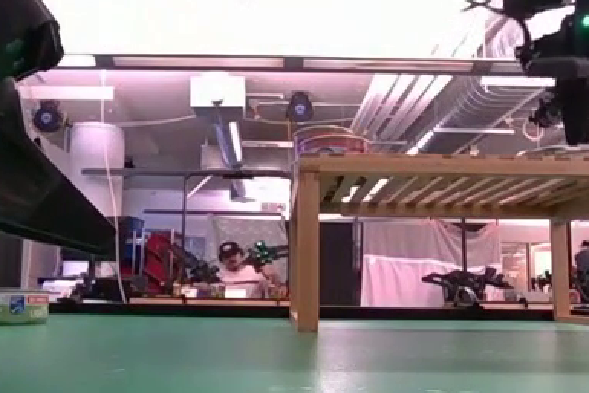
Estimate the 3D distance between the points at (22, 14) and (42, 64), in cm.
4.5
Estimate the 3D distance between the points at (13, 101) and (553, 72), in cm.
52.4
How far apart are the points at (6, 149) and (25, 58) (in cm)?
7.2
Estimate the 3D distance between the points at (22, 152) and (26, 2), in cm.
7.7
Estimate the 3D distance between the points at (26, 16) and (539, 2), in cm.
58.3
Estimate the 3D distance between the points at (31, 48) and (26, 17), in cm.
2.4
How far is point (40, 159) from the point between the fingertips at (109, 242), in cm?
5.5
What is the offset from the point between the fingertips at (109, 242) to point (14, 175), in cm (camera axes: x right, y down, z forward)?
-3.0, -2.9, -3.8
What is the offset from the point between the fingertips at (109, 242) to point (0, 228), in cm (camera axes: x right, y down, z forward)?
-6.0, -0.7, 0.6
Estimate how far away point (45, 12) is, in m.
0.239
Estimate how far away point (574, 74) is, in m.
0.507
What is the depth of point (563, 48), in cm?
56.8
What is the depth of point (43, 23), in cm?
23.9
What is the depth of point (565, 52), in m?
0.570
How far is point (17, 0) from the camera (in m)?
0.234
